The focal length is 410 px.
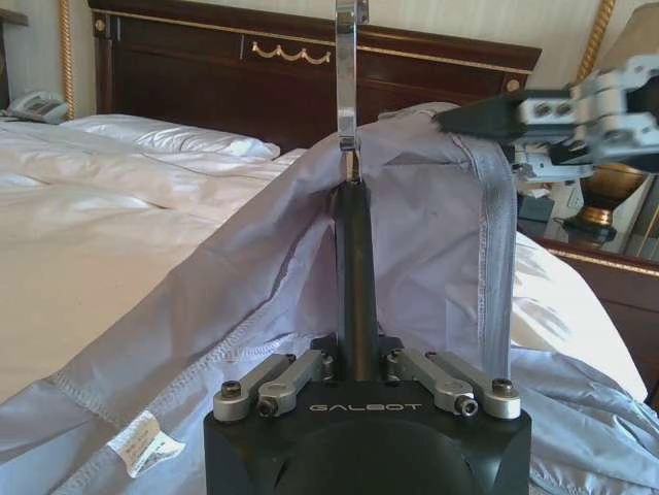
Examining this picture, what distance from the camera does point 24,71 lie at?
209.0 centimetres

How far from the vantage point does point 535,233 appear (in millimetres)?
1329

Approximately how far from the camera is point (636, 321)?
125.0 cm

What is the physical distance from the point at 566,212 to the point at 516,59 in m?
0.65

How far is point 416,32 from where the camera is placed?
1.59 metres

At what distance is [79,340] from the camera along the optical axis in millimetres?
417

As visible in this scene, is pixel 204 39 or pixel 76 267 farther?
pixel 204 39

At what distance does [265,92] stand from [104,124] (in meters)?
0.67

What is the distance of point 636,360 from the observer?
128.9 cm

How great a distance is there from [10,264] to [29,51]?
7.100ft

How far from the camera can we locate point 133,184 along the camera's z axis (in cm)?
89.4

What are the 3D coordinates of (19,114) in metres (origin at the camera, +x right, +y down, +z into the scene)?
(-1.394, -0.613, 1.792)

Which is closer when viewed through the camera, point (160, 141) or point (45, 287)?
point (45, 287)

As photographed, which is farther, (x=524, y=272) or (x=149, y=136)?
(x=149, y=136)

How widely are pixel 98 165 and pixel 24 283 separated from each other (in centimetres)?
54.2

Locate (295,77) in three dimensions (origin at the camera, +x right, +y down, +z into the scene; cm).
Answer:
(-15.9, -75.5, 174.7)

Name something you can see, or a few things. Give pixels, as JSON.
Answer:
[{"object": "clothes hanger", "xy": [355, 269]}]

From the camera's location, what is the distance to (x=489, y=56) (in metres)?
1.55
